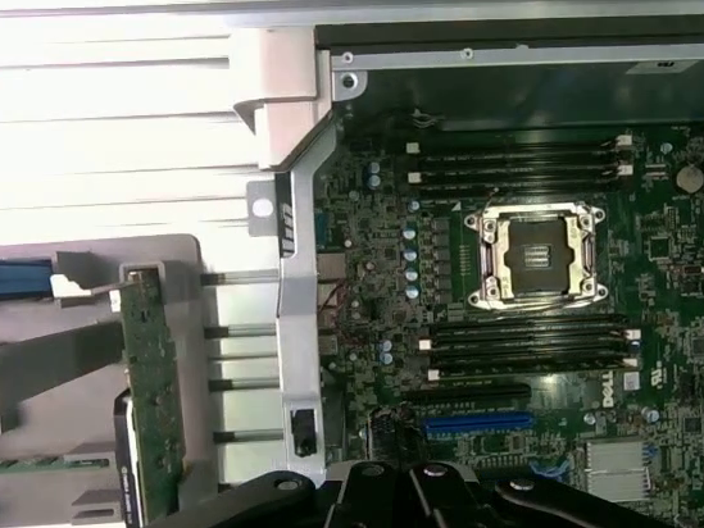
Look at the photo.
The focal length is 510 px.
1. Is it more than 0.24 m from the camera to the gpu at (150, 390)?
yep
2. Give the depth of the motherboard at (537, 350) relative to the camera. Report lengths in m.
0.356 m
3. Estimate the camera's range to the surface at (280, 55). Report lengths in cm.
20.9 cm
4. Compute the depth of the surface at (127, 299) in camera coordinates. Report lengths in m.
0.298 m
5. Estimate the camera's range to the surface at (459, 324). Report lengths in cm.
35.4 cm
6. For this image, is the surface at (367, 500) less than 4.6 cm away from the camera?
nope
